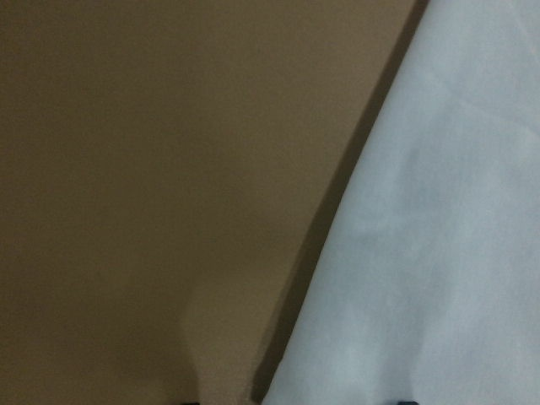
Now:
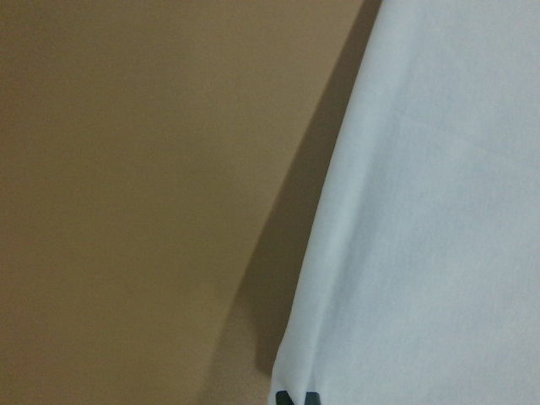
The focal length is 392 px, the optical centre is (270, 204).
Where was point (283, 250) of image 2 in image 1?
[298, 236]
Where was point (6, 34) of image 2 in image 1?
out of view
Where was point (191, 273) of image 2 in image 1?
[184, 256]
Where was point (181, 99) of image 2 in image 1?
[188, 40]
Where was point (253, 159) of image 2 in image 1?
[271, 122]
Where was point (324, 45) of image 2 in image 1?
out of view
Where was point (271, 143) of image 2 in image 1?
[294, 106]
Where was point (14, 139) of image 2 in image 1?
out of view
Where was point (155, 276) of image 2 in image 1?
[140, 256]
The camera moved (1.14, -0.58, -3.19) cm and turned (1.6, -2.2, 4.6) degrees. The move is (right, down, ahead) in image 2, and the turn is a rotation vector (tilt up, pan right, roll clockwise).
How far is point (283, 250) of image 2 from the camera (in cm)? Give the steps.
Same point in image 1: (298, 236)
Lens distortion: small
Without the rotation = (298, 236) rotated by (-1.6, 2.2, -4.6) degrees = (316, 244)
Disparity in x = 316 - 283 = 33 px
Pixels from centre = 316 - 270 = 46 px
Depth = (focal length · move right - pixels from centre · move ahead) / disparity = (392 · 1.14 - 46 · (-3.19)) / 33 = (446.88 - (-146.74)) / 33 = 593.62 / 33 = 18.0 cm
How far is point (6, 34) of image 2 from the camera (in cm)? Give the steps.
Same point in image 1: out of view, so can't triangulate
Depth by eye ≈ 16.7 cm
